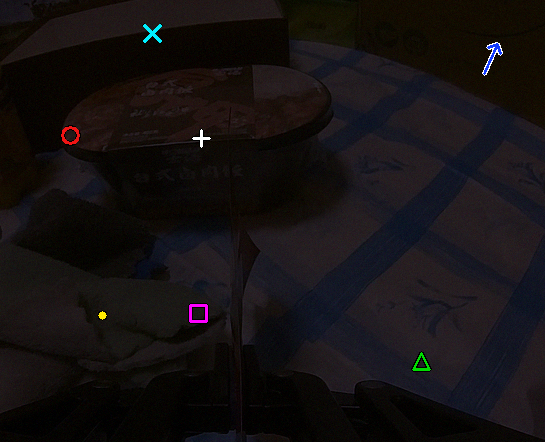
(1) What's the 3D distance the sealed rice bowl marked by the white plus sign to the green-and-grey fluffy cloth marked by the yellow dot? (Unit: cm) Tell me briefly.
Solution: About 12.9 cm, straight-line.
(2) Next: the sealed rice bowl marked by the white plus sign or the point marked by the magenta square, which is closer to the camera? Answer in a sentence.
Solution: Pretty sure it's the point marked by the magenta square.
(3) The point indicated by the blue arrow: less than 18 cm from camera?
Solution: no
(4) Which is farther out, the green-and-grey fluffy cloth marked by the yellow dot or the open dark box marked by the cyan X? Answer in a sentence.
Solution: The open dark box is deeper.
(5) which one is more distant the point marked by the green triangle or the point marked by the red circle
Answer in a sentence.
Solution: It's the point marked by the red circle.
